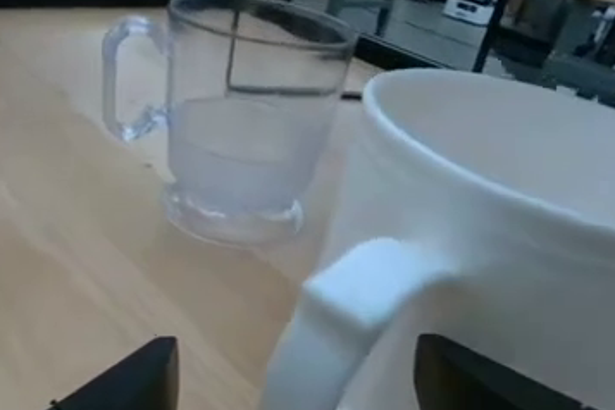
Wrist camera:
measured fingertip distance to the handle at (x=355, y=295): 2.6 cm
